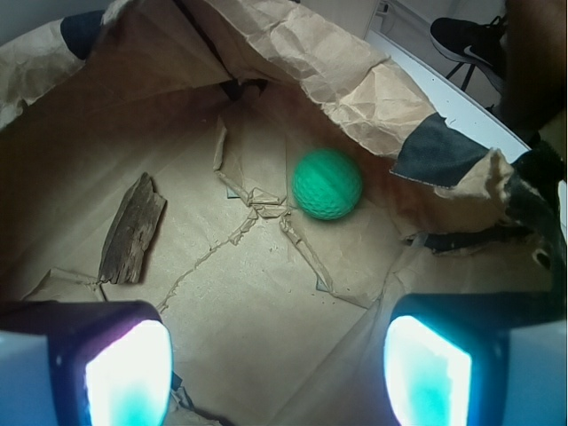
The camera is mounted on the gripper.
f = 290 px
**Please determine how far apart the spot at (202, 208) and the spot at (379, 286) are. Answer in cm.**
12.0

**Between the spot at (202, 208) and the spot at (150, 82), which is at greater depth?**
spot at (202, 208)

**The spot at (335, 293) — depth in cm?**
17.4

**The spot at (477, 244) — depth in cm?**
11.9

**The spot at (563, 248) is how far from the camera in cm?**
6.6

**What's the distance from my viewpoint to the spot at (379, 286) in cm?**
17.4

